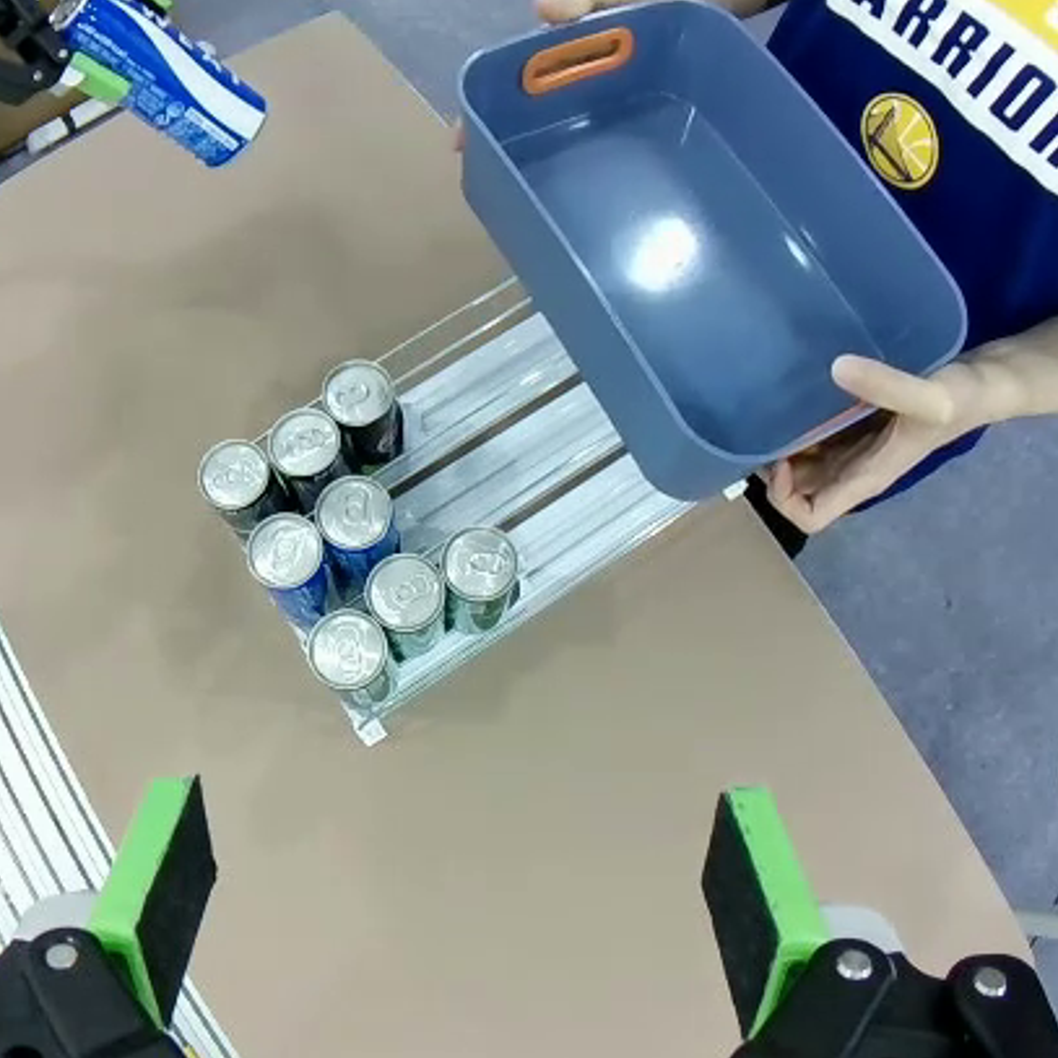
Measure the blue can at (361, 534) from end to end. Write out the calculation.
Real size ≈ 6.3 cm
Opposite edges: (342, 480), (374, 568)
Apparent size = √((374 - 342)² + (568 - 480)²) = 94 px
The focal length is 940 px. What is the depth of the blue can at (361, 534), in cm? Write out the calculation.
Depth = focal length × real size / apparent size = 940 × 6.3 / 94 = 63.0 cm
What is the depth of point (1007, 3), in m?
0.37
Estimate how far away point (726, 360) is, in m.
0.54
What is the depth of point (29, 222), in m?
0.85
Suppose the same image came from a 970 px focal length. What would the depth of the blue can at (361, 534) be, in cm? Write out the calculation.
Depth = focal length × real size / apparent size = 970 × 6.3 / 94 = 65.0 cm
